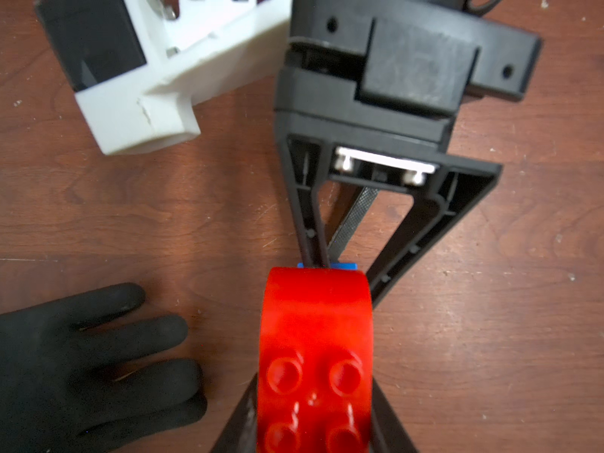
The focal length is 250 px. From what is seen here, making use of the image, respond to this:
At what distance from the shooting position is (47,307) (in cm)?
17.0

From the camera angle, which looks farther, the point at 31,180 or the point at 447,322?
the point at 31,180

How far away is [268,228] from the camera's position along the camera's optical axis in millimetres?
177

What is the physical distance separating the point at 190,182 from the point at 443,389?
219mm

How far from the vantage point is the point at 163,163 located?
0.610 feet

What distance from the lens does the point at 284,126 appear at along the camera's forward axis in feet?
0.268

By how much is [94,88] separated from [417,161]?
4.69 inches

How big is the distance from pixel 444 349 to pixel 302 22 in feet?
0.612

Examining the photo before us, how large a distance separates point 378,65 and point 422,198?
0.163ft

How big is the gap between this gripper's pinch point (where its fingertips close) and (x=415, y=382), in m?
0.111

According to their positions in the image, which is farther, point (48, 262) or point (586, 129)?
point (48, 262)

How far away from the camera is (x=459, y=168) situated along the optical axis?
8.1 cm

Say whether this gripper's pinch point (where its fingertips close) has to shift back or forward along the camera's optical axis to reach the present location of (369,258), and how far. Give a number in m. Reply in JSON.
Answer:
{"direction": "forward", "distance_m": 0.076}

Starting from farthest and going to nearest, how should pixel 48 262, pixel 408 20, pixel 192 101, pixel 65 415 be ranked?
pixel 48 262
pixel 65 415
pixel 192 101
pixel 408 20

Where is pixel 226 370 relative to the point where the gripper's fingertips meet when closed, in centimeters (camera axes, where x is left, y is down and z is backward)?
(5.6, 4.0, -8.1)

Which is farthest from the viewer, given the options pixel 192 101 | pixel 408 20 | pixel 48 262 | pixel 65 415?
pixel 48 262

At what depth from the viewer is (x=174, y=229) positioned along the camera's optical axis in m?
0.183

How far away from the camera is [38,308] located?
170mm

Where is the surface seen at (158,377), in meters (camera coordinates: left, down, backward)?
(0.085, 0.085, -0.156)

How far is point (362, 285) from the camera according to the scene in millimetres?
84

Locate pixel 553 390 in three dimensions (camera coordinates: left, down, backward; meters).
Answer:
(-0.168, 0.102, -0.158)

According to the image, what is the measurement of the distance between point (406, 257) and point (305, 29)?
88 millimetres

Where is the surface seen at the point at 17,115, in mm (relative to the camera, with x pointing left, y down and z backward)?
(206, -76, -197)

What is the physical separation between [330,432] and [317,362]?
16 mm

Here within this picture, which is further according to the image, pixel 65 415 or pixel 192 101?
pixel 65 415

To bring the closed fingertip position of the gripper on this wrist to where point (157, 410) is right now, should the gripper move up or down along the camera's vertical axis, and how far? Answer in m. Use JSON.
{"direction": "down", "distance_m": 0.053}

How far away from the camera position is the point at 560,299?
15.9cm
